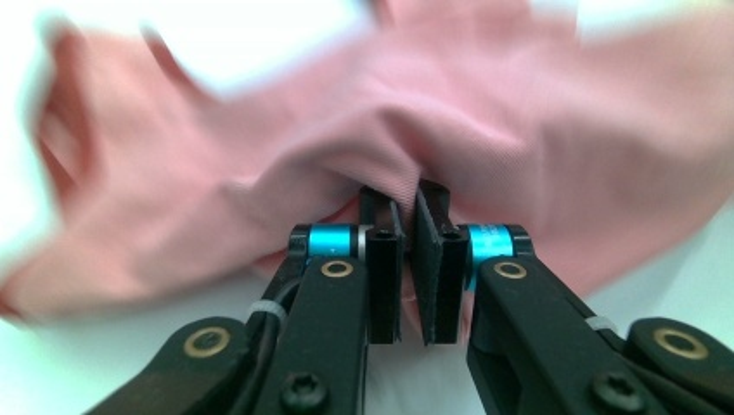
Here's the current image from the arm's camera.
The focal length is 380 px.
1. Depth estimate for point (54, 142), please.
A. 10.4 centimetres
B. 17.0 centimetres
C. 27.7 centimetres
B
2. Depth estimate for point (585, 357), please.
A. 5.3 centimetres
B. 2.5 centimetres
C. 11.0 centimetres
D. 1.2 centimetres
A
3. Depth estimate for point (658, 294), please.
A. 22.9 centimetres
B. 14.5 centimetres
B
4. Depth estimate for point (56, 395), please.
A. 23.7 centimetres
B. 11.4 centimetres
B
